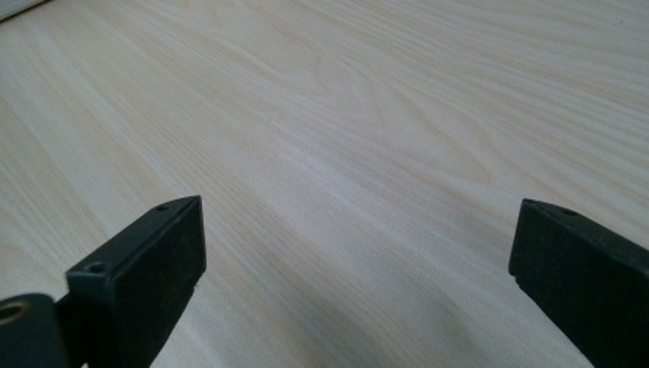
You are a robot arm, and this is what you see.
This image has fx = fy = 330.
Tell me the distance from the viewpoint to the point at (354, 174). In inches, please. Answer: 6.2 inches.
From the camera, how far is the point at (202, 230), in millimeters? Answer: 90 millimeters.
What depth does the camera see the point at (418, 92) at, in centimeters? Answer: 18.1 centimeters.
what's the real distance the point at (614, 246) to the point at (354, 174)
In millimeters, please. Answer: 103 millimeters.
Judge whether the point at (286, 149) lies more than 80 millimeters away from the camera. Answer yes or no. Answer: Yes.
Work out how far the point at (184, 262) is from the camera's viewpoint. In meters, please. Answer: 0.080 meters.
